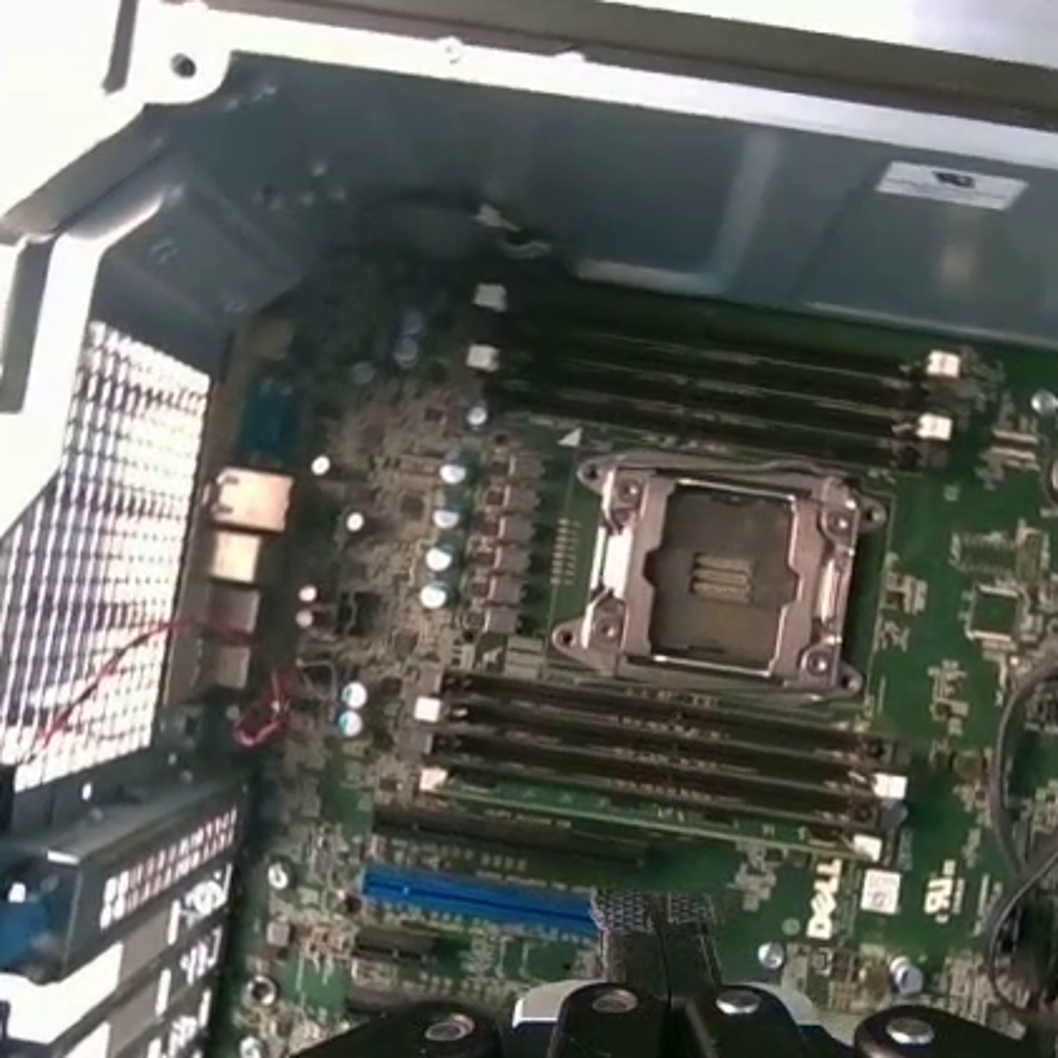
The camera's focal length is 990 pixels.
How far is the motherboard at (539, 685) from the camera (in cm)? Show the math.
Actual span ≈ 24.4 cm
Endpoints: (269, 665), (996, 721)
Apparent span = √((996 - 269)² + (721 - 665)²) = 729 px
Distance = focal length · actual span / apparent span = 990 · 24.4 / 729 = 33.1 cm
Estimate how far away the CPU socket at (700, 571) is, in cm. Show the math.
Actual span ≈ 8.3 cm
Endpoints: (597, 562), (848, 584)
Apparent span = √((848 - 597)² + (584 - 562)²) = 252 px
Distance = focal length · actual span / apparent span = 990 · 8.3 / 252 = 32.6 cm
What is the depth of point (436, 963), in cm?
32.9
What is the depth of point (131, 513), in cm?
26.4
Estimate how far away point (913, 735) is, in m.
0.33
